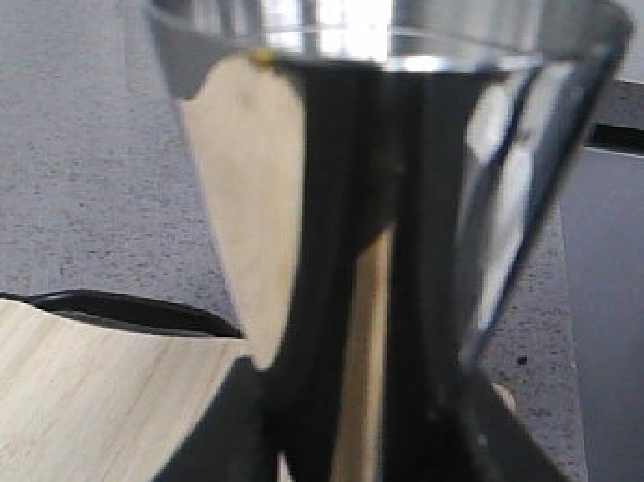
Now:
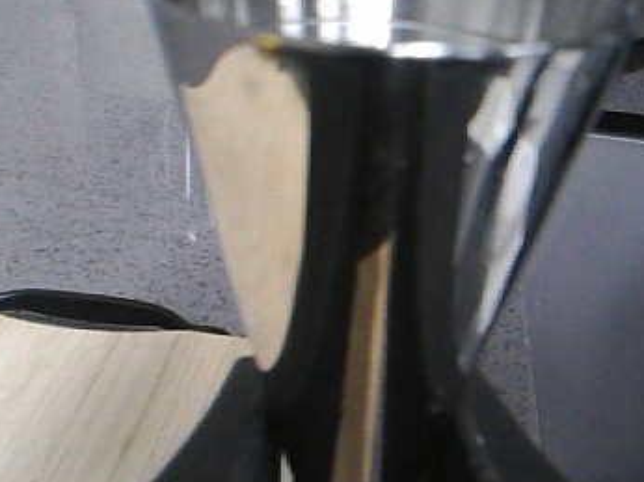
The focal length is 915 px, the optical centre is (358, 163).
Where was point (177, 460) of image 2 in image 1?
on the gripper
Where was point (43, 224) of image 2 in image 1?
[95, 226]
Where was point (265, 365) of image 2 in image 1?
on the gripper
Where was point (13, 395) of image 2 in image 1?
[67, 395]
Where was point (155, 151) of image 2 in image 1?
hidden
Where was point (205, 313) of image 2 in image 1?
hidden
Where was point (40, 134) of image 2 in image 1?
[91, 137]
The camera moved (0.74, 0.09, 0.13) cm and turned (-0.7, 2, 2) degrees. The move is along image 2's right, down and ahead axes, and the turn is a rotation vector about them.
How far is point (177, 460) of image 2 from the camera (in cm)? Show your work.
In image 1: it moves with the camera, so can't triangulate
Depth ≈ 8.8 cm
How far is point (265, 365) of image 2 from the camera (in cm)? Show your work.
In image 1: it moves with the camera, so can't triangulate
Depth ≈ 9.2 cm
